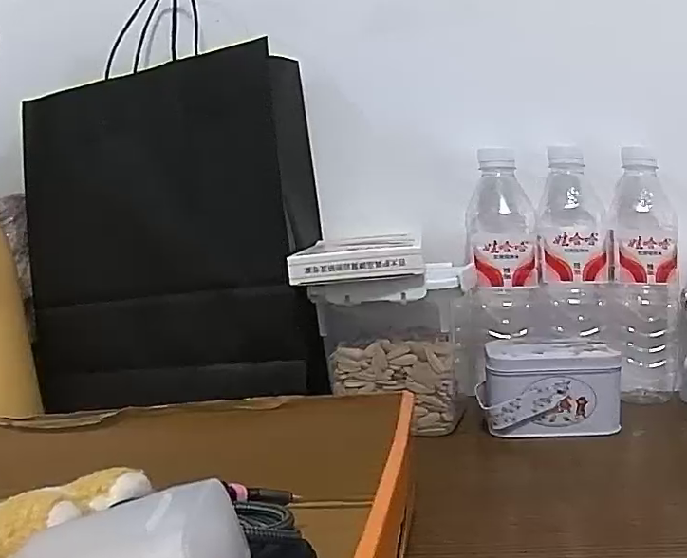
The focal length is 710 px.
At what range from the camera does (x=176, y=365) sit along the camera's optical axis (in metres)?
0.583

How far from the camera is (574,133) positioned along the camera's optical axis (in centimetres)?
61.8

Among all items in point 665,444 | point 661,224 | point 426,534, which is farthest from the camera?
point 661,224

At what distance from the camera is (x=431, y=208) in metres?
0.650

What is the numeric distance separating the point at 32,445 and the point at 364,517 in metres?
0.231

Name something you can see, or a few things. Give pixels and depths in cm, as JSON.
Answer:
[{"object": "seed jar", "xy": [393, 362], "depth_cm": 53.2}, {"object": "black paper bag", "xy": [167, 231], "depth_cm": 57.9}, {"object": "tin", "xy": [549, 386], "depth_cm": 50.7}]

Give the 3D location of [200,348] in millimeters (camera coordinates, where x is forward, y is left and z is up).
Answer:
(577, 118, -56)

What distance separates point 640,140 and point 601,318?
0.576 ft

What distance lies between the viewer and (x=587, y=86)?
0.611 meters

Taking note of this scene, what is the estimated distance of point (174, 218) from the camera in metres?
0.577

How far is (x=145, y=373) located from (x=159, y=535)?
395mm

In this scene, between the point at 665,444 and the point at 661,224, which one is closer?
the point at 665,444

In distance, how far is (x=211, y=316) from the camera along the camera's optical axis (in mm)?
574

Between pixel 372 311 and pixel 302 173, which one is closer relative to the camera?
pixel 372 311

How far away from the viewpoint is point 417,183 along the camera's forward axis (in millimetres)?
649

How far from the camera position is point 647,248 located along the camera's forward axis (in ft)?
1.842

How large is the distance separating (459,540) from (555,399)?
0.189 m

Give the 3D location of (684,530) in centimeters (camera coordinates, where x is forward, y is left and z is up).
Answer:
(33.6, -18.9, -12.7)
